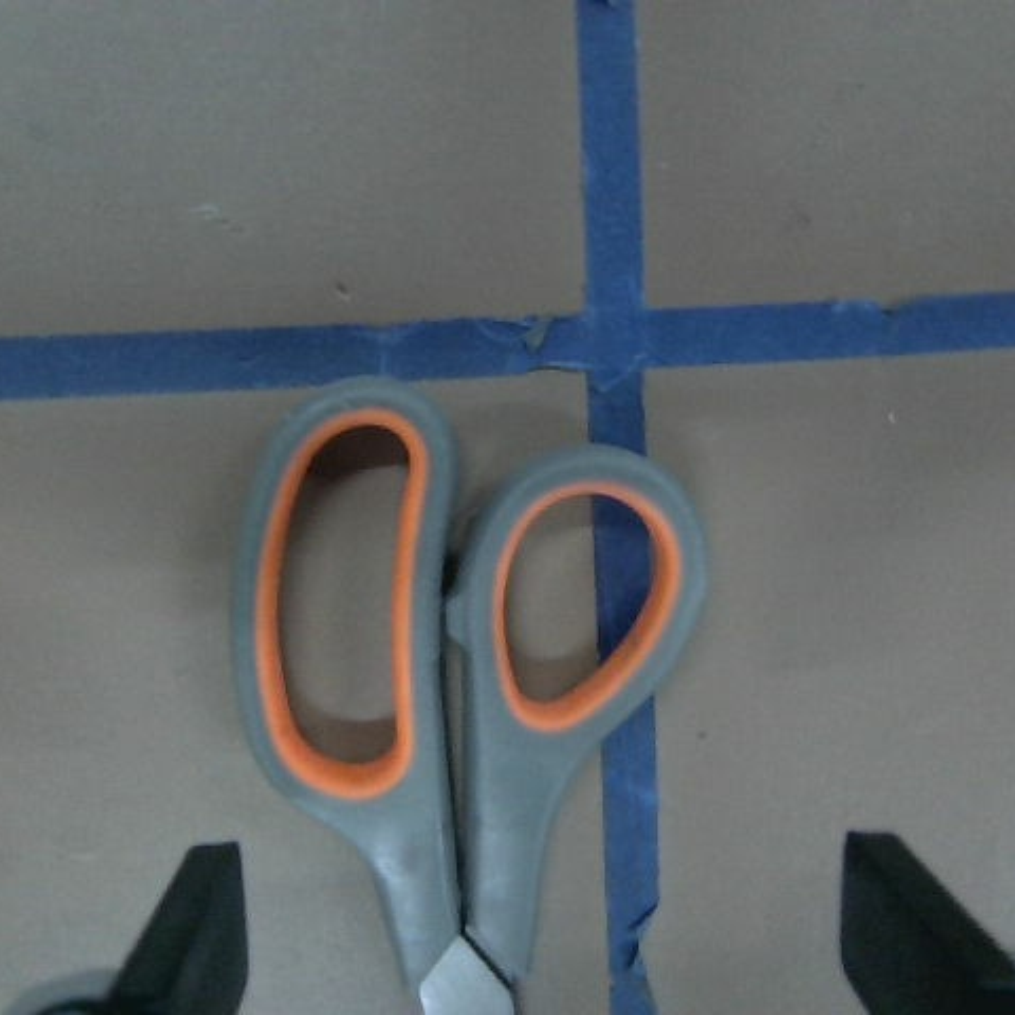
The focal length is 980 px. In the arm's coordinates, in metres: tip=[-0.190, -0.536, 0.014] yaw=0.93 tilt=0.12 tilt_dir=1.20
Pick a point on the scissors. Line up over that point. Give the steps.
Scissors: at (462, 931)
Where the gripper would land: (526, 841)
Error right in the picture ≈ -0.010 m
Error up in the picture ≈ -0.018 m
Picture right, in the arm's axes = (cos(yaw), sin(yaw)) = (cos(0.93), sin(0.93)) = (0.598, 0.802)
Picture up, in the arm's axes = (-sin(yaw), cos(yaw)) = (-0.802, 0.598)
Move = error right × picture right + error up × picture up = -0.010 × (0.598, 0.802) + (-0.018) × (-0.802, 0.598) = (0.008, -0.019) m
Target = tip + move = (-0.190, -0.536) + (0.008, -0.019) = (-0.182, -0.555) m
Distance to move = √(0.008² + (-0.019)²) = 0.021 m
Lined up to begin with (within 0.02 m)? 0.021 ≥ 0.02, so no
